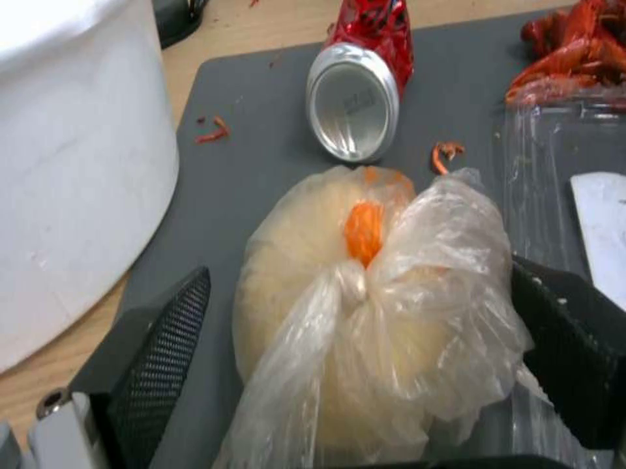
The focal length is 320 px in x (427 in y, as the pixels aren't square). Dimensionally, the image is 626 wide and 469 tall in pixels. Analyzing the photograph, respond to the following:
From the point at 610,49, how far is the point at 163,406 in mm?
297

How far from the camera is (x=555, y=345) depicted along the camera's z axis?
0.081 meters

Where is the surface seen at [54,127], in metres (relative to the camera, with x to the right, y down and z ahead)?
(-0.084, -0.027, 0.103)

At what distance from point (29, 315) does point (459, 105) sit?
0.266 meters

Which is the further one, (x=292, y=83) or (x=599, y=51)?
(x=292, y=83)

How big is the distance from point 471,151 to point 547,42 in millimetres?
127

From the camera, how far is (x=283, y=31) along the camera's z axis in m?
0.364

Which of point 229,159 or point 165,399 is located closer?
point 165,399

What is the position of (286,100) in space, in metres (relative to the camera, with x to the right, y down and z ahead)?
(-0.021, -0.086, 0.265)

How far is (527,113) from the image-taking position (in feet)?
0.676

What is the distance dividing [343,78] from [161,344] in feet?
0.426

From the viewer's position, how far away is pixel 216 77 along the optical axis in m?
0.307

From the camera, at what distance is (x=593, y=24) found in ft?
0.722

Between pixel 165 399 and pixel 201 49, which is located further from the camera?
pixel 201 49

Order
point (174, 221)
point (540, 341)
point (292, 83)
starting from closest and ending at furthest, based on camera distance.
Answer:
point (540, 341), point (174, 221), point (292, 83)

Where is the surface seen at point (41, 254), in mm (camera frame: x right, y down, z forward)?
(-98, 4, 115)

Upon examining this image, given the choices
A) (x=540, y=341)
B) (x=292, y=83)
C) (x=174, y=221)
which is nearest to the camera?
(x=540, y=341)

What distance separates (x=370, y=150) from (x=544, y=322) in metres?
0.116

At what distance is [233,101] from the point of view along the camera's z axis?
10.81 inches

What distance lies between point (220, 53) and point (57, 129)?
0.893 ft

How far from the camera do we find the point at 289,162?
0.215 metres

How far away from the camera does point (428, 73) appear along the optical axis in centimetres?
27.0

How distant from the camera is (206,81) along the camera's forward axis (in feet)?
0.995
